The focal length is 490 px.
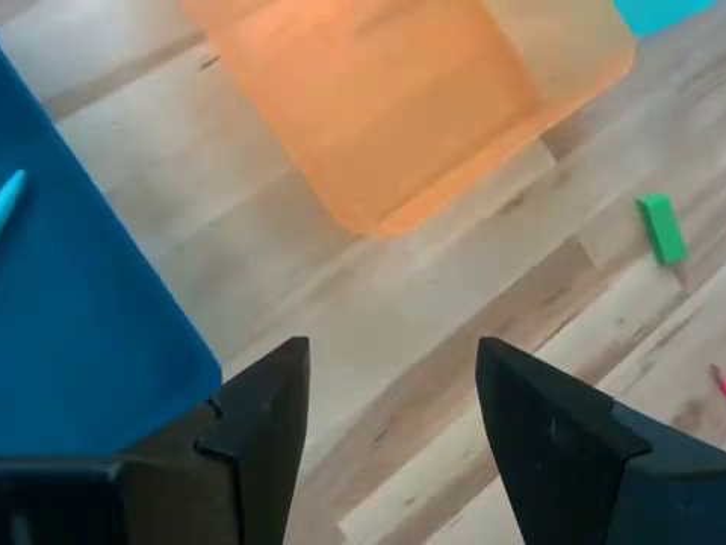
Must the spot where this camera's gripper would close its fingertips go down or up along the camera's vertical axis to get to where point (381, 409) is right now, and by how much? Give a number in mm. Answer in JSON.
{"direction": "down", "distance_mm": 60}

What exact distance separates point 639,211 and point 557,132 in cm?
8.1

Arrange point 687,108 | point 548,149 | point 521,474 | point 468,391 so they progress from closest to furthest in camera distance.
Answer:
point 521,474, point 468,391, point 548,149, point 687,108

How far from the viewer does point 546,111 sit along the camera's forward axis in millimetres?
331

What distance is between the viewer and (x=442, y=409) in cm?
29.6

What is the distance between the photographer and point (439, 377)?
29.7 cm

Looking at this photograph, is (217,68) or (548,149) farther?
(548,149)

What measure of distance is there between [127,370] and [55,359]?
3.6 cm

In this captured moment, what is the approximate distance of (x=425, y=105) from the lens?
311mm

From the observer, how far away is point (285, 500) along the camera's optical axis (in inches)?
3.26

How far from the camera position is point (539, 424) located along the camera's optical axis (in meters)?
0.079

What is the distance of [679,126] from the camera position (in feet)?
1.171

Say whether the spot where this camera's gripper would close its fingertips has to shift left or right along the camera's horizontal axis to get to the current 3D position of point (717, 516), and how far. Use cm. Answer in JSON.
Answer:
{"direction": "right", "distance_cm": 2.5}

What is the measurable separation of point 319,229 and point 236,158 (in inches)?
2.45

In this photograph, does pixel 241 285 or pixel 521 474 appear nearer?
pixel 521 474

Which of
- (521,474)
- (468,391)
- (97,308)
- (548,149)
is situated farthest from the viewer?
(548,149)

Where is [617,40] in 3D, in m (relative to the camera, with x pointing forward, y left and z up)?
(0.274, -0.142, 0.130)

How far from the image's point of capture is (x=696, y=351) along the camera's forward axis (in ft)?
1.126

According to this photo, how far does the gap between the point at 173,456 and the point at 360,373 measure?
0.232 metres

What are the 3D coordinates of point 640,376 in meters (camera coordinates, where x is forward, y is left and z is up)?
(0.331, -0.188, -0.070)

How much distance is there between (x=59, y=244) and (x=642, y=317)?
36.2 cm

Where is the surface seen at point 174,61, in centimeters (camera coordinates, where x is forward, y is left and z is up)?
(27.6, 10.7, 11.9)

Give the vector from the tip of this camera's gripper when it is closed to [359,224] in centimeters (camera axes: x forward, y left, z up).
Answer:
(18.4, 1.1, 4.8)

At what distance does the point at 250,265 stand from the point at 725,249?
338mm

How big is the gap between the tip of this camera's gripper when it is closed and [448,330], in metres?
0.197

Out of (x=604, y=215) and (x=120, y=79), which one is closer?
(x=120, y=79)

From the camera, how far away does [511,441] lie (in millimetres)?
89
